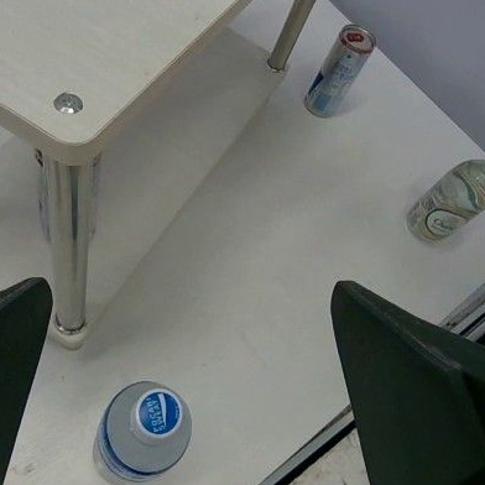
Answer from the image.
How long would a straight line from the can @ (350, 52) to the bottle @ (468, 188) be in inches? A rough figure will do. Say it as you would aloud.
Nine inches.

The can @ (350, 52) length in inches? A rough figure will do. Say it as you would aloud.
Five inches.

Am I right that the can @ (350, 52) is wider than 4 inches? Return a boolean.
False

